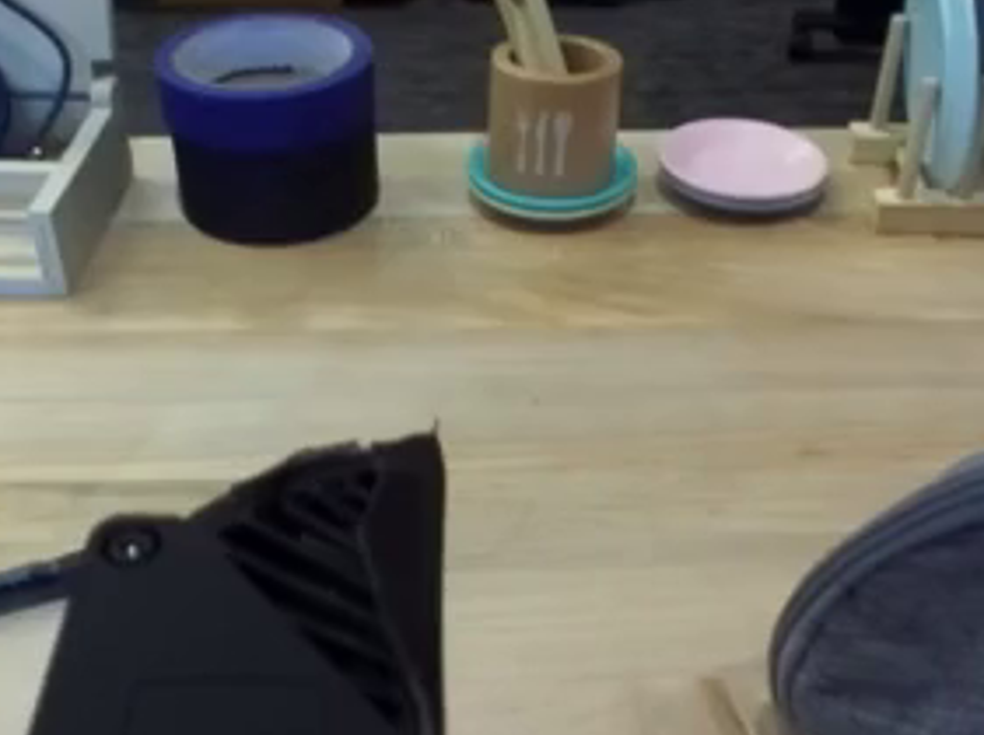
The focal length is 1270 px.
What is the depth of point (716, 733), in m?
0.356
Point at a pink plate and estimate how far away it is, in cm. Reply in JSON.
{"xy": [747, 162], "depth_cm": 60.7}
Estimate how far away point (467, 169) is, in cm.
59.5
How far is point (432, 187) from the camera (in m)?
0.614
